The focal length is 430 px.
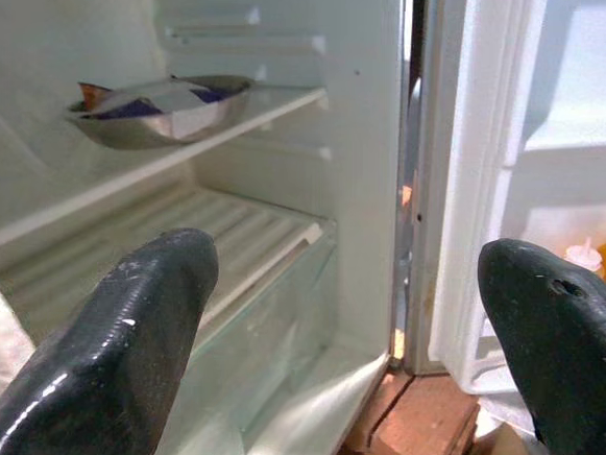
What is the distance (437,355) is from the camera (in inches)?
24.02

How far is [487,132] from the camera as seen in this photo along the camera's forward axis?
0.384 meters

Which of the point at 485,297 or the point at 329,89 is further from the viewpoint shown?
the point at 329,89

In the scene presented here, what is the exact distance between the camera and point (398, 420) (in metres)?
0.618

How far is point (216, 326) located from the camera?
1.369 feet

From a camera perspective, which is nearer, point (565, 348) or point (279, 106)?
point (565, 348)

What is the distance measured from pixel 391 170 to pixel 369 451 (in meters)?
0.427

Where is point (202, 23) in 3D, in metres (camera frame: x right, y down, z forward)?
(-0.126, -0.257, 0.532)

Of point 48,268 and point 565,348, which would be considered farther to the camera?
point 48,268

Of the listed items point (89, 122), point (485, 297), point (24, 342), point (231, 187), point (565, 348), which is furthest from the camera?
point (231, 187)

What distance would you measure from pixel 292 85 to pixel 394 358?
0.442 meters

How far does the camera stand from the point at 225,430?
0.481 m

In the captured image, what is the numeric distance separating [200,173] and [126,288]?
635 mm

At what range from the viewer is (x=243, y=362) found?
48.1 centimetres

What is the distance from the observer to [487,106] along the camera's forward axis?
1.238ft

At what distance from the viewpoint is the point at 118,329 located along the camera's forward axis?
0.061 m

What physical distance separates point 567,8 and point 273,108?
0.296 meters

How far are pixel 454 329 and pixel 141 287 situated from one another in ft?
1.737

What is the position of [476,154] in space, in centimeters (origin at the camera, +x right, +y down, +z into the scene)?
(17.2, -7.2, 41.1)

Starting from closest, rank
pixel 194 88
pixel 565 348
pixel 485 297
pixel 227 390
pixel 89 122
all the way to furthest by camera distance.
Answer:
1. pixel 565 348
2. pixel 485 297
3. pixel 89 122
4. pixel 194 88
5. pixel 227 390

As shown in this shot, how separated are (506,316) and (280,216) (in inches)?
18.93

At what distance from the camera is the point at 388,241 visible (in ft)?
1.832

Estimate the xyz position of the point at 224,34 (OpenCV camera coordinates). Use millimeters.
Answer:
(-97, -239, 523)
